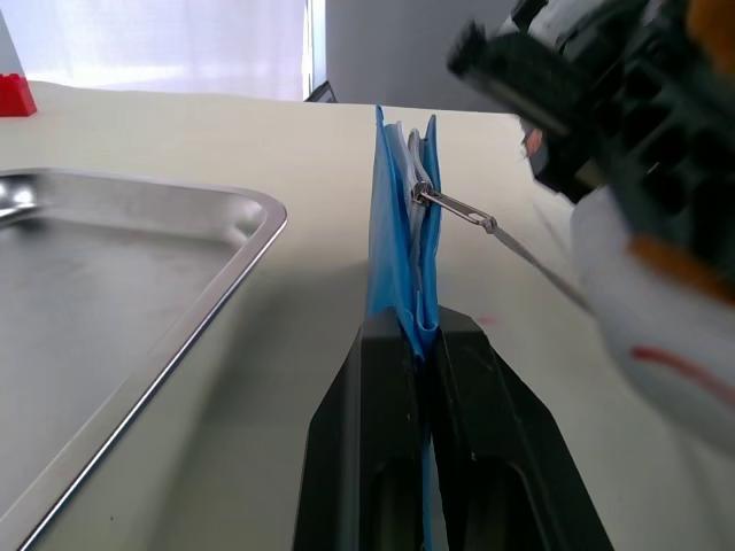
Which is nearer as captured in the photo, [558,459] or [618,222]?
[558,459]

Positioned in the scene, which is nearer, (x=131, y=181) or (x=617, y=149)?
(x=617, y=149)

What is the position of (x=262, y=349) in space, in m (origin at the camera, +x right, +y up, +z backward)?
(-0.049, -0.033, -0.206)

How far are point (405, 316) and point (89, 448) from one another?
97 mm

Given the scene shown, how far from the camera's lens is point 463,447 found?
6.0cm

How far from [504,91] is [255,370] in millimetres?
146

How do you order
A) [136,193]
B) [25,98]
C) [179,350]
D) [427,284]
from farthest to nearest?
[25,98] > [136,193] > [179,350] > [427,284]

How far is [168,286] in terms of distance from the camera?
0.778ft

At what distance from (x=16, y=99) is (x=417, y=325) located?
64.2 cm

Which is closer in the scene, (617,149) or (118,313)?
(617,149)

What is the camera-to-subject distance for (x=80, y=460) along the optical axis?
0.376ft

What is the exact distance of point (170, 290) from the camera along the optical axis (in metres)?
0.233

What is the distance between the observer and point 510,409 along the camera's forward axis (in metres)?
0.064

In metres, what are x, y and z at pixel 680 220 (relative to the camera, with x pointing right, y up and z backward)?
(0.059, 0.011, -0.084)

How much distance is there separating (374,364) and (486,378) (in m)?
0.017

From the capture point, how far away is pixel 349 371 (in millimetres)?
72

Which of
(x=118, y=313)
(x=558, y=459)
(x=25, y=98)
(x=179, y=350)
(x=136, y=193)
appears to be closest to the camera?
(x=558, y=459)

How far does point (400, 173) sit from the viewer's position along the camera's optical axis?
0.125 m

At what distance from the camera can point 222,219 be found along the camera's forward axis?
0.916ft

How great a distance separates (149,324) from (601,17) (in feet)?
0.681

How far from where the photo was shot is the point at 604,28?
0.346ft

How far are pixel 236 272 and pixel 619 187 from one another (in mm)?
156

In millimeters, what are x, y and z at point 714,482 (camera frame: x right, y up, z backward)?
(122, -72, -157)
